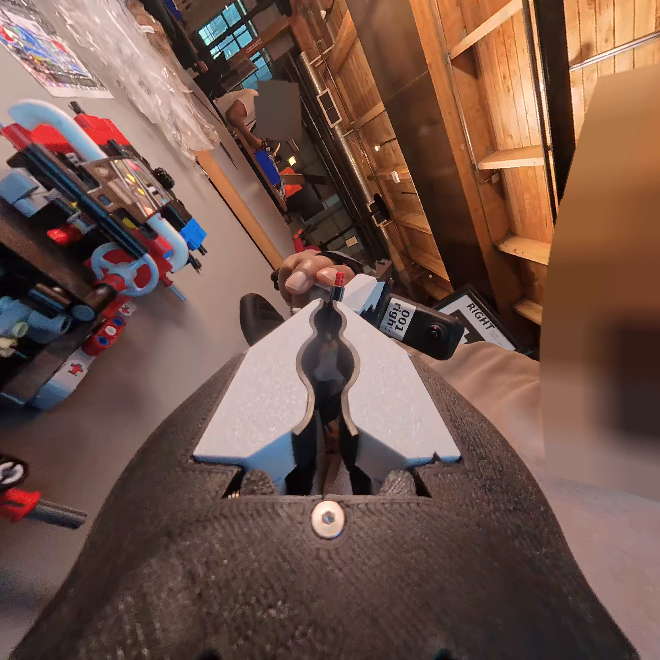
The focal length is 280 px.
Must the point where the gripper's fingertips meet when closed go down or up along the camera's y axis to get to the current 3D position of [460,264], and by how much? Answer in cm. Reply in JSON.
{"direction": "up", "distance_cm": 108.3}

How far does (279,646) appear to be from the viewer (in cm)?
3.7

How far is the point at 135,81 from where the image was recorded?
1.137 ft

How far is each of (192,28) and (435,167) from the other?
13.717 ft

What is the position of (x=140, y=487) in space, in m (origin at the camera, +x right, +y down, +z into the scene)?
(-0.040, 0.033, 0.058)

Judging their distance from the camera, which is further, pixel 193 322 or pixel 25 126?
pixel 193 322

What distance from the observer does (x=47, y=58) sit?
25.2 centimetres

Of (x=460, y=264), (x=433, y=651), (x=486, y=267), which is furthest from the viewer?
(x=460, y=264)

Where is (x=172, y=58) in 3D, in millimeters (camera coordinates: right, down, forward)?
(-278, -480, 489)

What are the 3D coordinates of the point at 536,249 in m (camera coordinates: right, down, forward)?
(2.761, -1.075, 3.710)

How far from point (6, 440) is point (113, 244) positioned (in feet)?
0.251

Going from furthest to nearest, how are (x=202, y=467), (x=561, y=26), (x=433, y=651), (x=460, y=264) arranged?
(x=460, y=264) → (x=561, y=26) → (x=202, y=467) → (x=433, y=651)

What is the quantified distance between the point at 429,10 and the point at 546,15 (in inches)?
61.13

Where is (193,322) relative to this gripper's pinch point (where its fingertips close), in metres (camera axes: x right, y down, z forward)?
(-0.116, 0.008, 0.082)

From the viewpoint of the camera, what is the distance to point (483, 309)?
0.774 meters

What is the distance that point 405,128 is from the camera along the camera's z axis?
3.826 meters

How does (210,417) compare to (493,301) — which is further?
(493,301)

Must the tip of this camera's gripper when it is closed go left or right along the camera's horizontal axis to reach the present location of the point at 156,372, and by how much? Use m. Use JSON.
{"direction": "left", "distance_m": 0.105}

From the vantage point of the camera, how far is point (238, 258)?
0.449 metres

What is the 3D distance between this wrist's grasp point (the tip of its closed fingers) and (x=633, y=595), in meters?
0.253

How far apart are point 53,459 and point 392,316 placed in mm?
270

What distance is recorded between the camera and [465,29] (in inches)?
117.13

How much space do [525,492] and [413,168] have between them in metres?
4.863

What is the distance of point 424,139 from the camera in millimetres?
3748

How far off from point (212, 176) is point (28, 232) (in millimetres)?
575

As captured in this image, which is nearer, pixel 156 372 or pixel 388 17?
pixel 156 372

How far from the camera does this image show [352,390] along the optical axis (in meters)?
0.082
